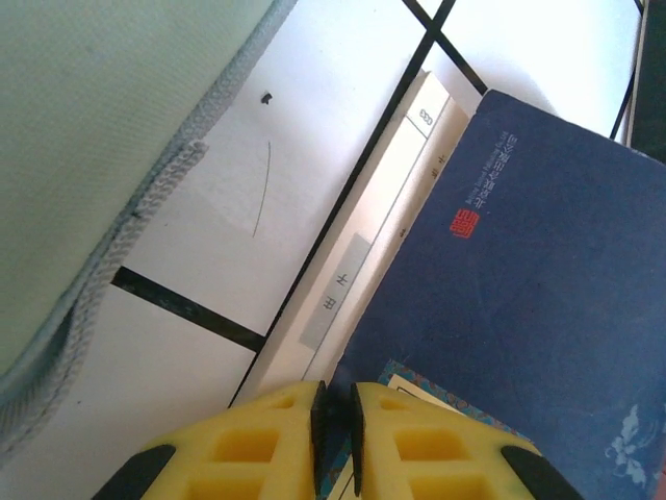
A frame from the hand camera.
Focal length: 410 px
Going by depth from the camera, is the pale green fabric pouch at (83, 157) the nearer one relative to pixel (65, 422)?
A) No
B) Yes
B
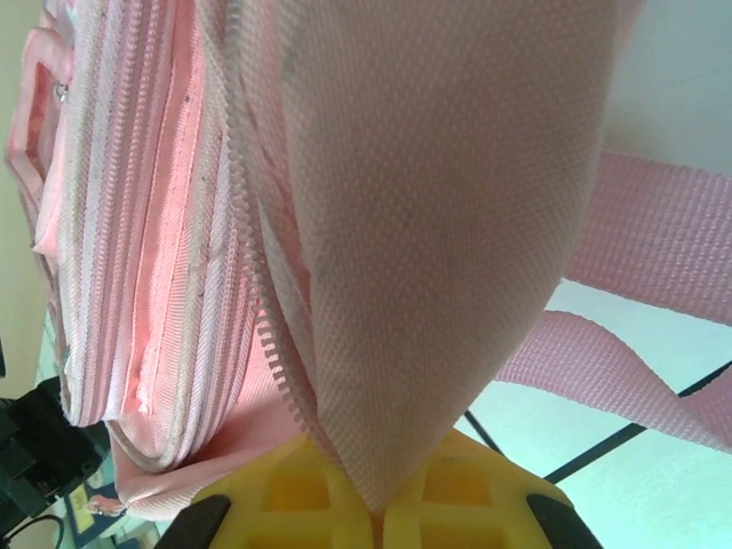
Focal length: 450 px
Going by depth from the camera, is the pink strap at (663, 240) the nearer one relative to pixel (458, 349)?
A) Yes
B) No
B
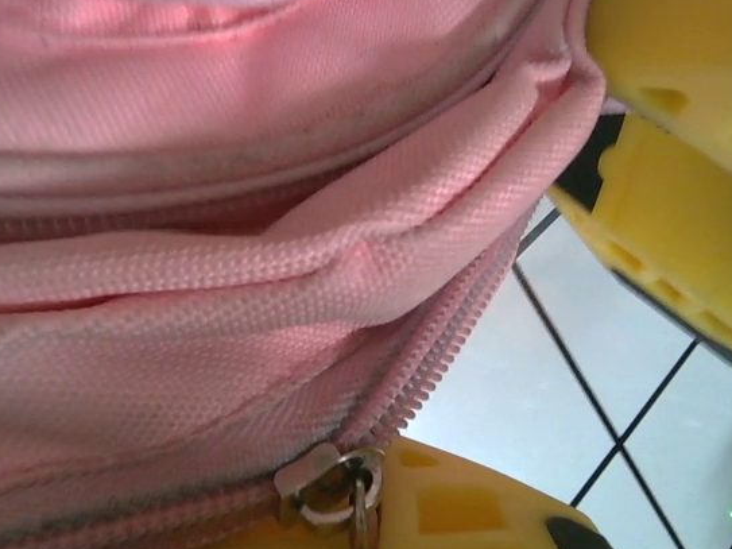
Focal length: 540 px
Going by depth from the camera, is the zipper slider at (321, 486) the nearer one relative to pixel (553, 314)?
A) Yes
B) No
A
